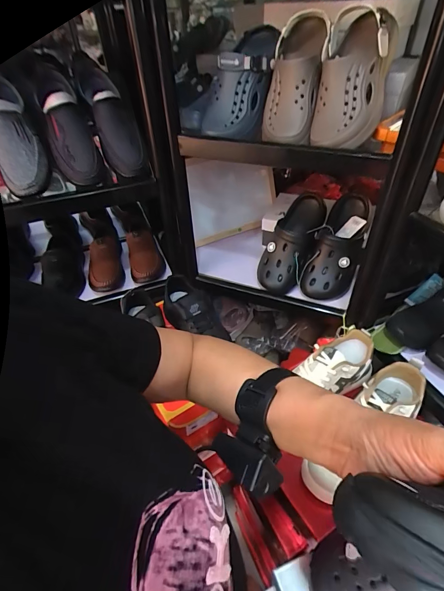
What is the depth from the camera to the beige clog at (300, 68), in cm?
59.9
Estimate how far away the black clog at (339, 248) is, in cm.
78.0
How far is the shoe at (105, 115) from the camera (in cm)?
67.9
